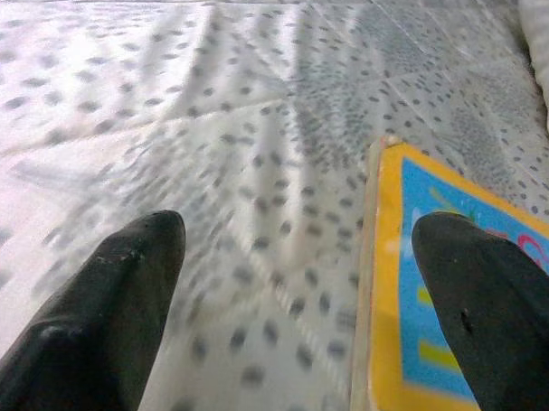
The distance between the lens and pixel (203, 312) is 14.3cm.
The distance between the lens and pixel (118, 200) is 15.6cm.
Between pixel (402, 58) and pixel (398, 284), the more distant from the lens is pixel (402, 58).
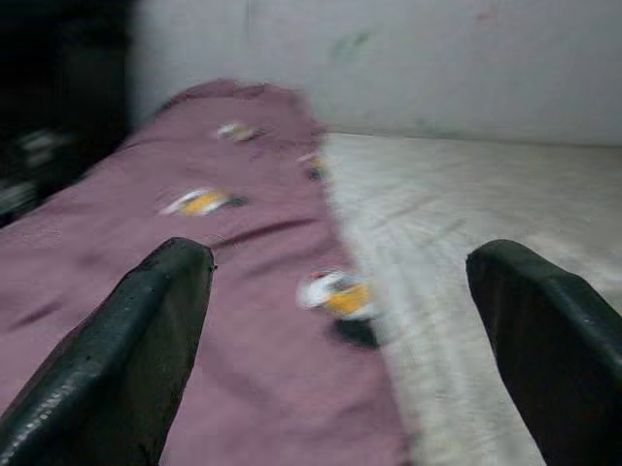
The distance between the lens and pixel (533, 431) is 7.7cm.
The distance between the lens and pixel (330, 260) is 48.3cm.
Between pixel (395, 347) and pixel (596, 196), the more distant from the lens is pixel (596, 196).
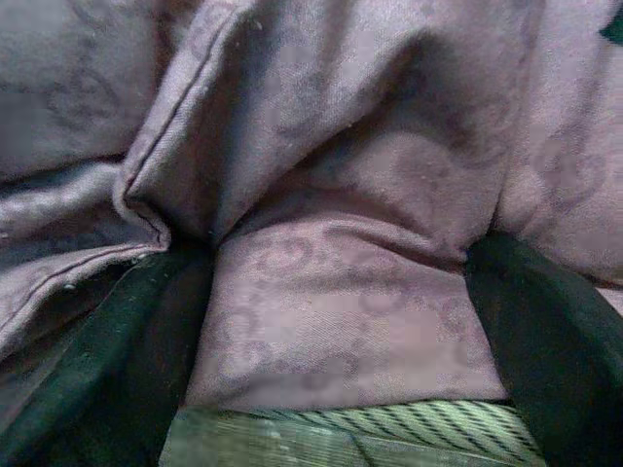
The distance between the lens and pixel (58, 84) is 6.8cm.
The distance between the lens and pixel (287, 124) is 7.5cm.
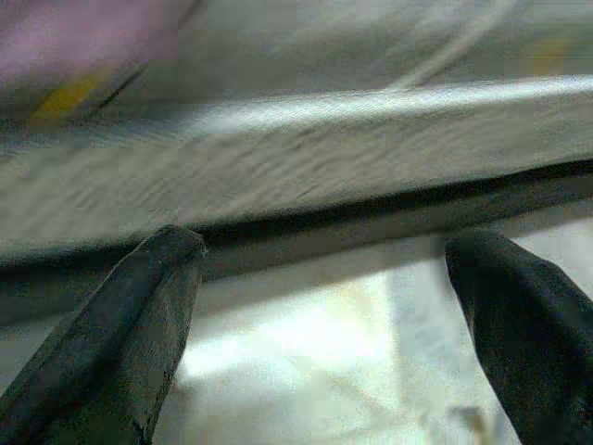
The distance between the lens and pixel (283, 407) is 46.8cm.
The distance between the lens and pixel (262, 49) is 12.9cm.
